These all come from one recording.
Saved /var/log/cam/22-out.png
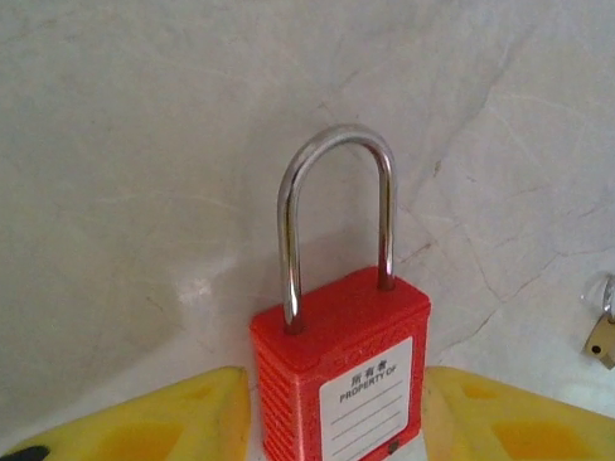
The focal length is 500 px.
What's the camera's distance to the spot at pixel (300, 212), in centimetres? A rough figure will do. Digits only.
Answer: 11
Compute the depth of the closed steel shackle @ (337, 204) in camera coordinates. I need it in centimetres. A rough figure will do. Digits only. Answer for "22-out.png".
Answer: 12
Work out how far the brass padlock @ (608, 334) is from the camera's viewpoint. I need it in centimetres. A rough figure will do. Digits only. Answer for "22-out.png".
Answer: 24
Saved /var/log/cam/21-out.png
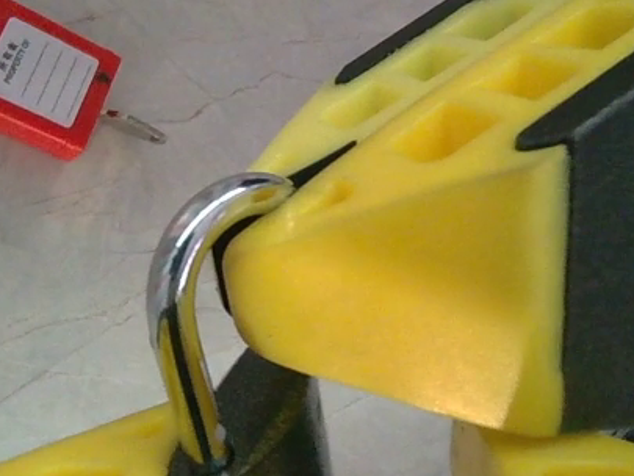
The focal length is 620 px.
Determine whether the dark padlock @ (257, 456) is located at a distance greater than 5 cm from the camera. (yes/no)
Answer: Yes
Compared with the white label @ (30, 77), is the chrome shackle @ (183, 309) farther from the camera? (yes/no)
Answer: No
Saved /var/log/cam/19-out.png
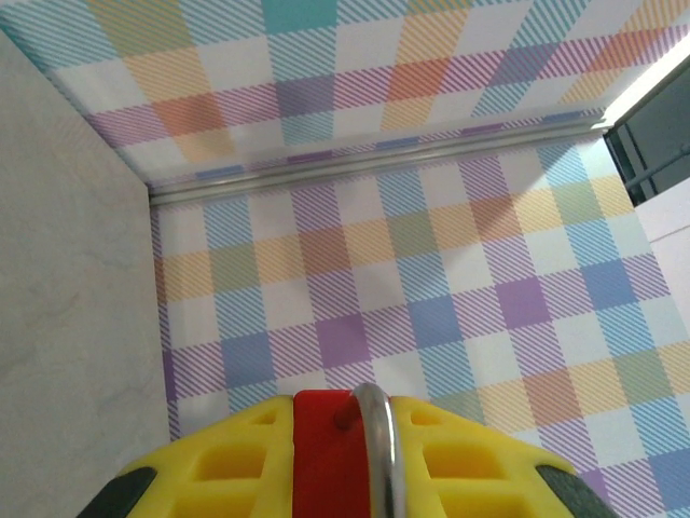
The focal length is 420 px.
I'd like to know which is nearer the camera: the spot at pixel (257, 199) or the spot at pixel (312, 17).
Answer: spot at pixel (312, 17)
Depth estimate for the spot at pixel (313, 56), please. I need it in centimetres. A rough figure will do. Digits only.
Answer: 57
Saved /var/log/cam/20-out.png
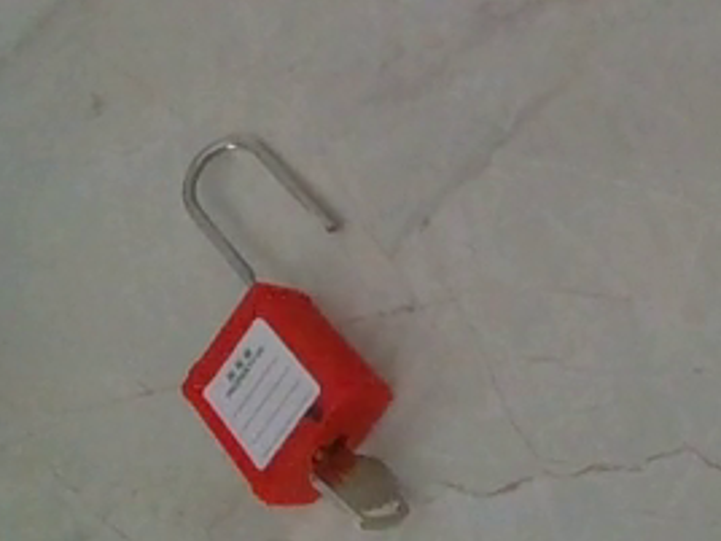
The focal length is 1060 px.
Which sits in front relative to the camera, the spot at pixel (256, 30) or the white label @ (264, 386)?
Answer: white label @ (264, 386)
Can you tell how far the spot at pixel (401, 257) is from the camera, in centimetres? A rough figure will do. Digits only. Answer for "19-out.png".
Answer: 83
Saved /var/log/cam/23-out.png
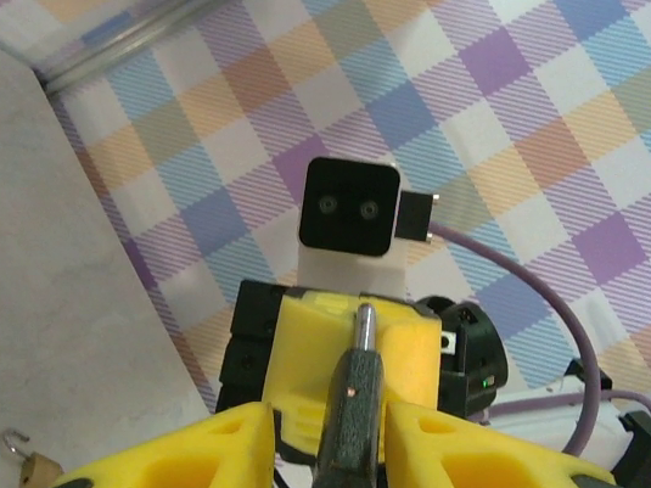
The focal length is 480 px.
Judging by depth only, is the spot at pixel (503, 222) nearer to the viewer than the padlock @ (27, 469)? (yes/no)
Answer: No
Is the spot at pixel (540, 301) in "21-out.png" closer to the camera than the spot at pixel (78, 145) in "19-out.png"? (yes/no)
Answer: Yes
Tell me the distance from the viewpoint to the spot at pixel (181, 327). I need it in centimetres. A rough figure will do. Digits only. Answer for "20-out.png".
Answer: 33
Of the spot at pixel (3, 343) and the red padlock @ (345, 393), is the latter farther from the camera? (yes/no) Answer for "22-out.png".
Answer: Yes
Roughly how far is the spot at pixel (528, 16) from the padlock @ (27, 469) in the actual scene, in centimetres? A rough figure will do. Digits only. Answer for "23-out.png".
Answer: 88
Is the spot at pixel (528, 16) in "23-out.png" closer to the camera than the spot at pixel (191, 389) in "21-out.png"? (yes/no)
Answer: No
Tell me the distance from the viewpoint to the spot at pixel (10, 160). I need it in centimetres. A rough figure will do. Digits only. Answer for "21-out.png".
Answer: 21
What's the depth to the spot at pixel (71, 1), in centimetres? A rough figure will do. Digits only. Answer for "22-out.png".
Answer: 7
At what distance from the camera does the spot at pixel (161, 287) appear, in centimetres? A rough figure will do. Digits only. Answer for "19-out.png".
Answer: 79
